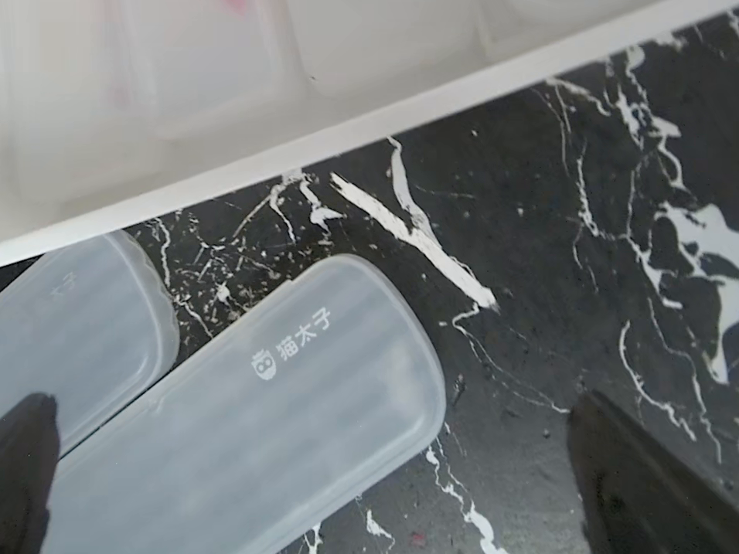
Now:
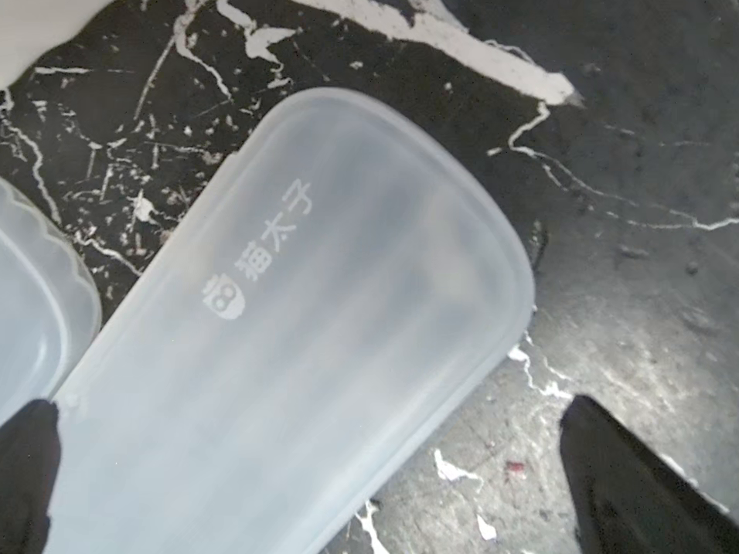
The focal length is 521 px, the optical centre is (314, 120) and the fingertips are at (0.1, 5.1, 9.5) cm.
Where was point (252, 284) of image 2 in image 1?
[283, 362]
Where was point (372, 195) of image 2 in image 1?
[364, 330]
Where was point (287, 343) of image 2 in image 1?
[292, 406]
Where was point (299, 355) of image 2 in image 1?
[298, 415]
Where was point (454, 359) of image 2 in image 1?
[389, 446]
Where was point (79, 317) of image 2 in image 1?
[168, 349]
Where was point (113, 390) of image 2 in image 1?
[179, 402]
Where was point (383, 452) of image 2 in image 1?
[334, 496]
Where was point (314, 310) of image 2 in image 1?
[314, 390]
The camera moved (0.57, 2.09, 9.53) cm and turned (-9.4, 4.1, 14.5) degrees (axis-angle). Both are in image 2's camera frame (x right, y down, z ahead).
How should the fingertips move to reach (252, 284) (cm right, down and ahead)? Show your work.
Same point in image 1: (283, 362)
Lens distortion: small, but non-square pixels can throw off triangulation
Depth ≈ 13.1 cm
Right of the camera ≈ -1.6 cm
Down from the camera ≈ 3.9 cm
Offset = (right, down, depth) - fingertips = (-1.6, 3.9, 13.1) - (0.1, 5.1, 9.5) = (-1.7, -1.2, 3.6) cm
If I closed now, would that point be between the fingertips? no
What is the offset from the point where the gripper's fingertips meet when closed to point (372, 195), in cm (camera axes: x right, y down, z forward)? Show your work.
Same point in image 1: (364, 330)
Lens distortion: small, but non-square pixels can throw off triangulation
Depth ≈ 12.0 cm
Right of the camera = (x - centre x) · depth / focal length = (372 - 314) · 12.0 / 521 = 1.3 cm
Down from the camera = (y - centre y) · depth / focal length = (195 - 120) · 12.0 / 521 = 1.7 cm
Offset = (right, down, depth) - fingertips = (1.3, 1.7, 12.0) - (0.1, 5.1, 9.5) = (1.2, -3.4, 2.5) cm
If I closed now, would that point be between the fingertips? no
